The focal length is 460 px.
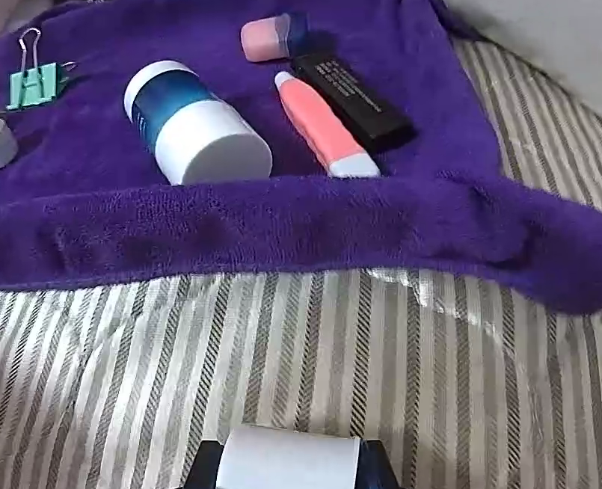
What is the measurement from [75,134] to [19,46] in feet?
0.449

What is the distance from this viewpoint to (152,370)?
0.141 m

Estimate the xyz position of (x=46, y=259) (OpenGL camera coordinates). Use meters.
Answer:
(-0.093, -0.002, -0.152)

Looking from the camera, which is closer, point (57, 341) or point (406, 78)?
point (57, 341)

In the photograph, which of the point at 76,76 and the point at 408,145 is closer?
the point at 408,145

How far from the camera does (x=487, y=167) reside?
0.411ft

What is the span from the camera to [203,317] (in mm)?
152

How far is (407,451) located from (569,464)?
52mm

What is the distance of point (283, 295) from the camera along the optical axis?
154 mm

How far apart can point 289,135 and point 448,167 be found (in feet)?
0.270

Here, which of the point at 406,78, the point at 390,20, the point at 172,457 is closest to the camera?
the point at 172,457

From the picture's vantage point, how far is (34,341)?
152 mm

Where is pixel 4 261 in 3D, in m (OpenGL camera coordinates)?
(-0.115, -0.001, -0.153)

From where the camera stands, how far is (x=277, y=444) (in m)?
0.100

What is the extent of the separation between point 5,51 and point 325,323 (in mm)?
322

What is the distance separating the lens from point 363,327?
14.4 centimetres

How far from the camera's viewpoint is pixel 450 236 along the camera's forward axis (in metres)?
0.133

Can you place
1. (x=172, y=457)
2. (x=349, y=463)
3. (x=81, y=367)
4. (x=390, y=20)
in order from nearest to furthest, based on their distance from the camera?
(x=349, y=463) → (x=172, y=457) → (x=81, y=367) → (x=390, y=20)

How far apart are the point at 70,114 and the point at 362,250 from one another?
7.73 inches

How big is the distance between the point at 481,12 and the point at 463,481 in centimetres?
24.0

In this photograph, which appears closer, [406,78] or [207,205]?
[207,205]

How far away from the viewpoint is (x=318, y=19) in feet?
0.867

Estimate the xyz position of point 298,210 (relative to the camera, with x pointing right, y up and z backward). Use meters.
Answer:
(-0.001, 0.010, -0.133)
